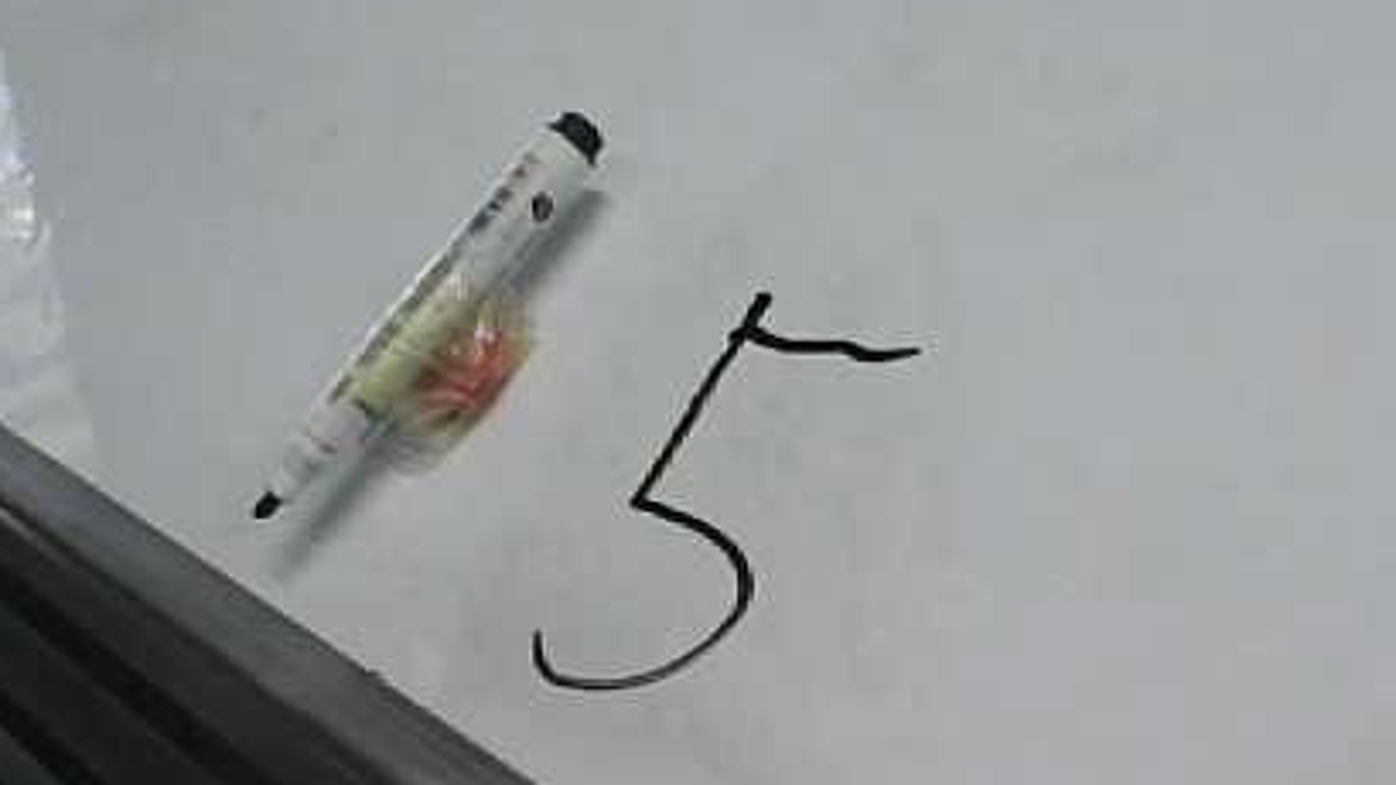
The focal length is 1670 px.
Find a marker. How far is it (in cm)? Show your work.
Location: (547, 182)
Edges: (293, 497), (588, 121)
Apparent size = √((588 - 293)² + (497 - 121)²) = 478 px
Physical size ≈ 12.4 cm
Depth = focal length × physical size / apparent size = 1670 × 12.4 / 478 = 43.3 cm
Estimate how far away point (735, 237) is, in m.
0.419
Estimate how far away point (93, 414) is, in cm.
52.8
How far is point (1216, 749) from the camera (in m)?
0.305
